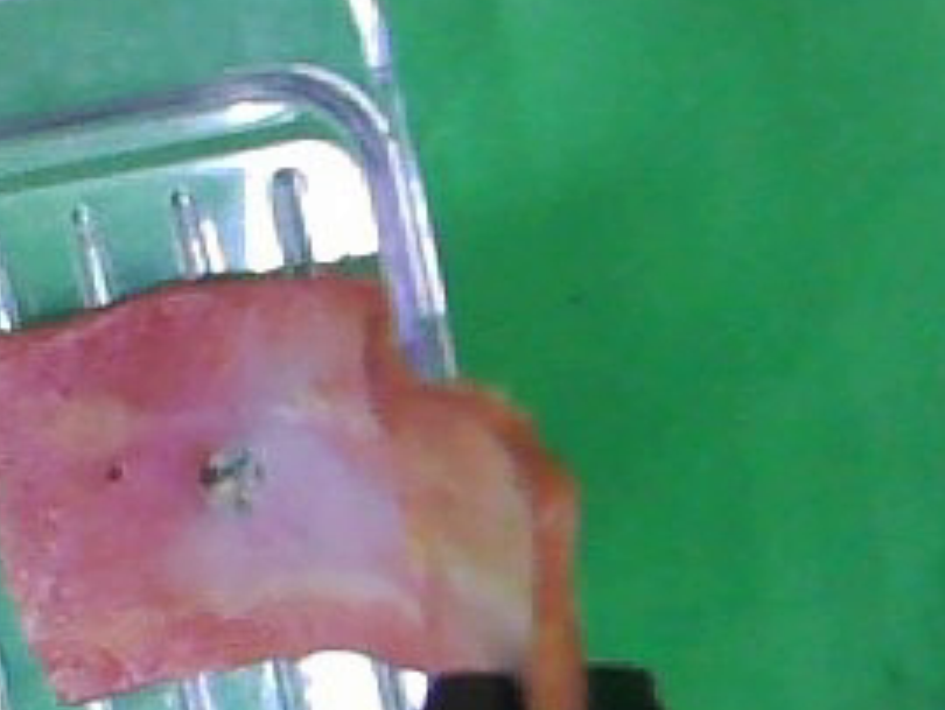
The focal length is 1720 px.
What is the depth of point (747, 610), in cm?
19.1
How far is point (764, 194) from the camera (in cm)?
18.3
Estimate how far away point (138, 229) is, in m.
0.184
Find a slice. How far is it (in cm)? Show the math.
Location: (232, 480)
Edges: (246, 663), (348, 278)
Size in the image = √((348 - 246)² + (663 - 278)²) = 398 px
True size ≈ 4.4 cm
Depth = focal length · true size / size in the image = 1720 · 4.4 / 398 = 19.0 cm
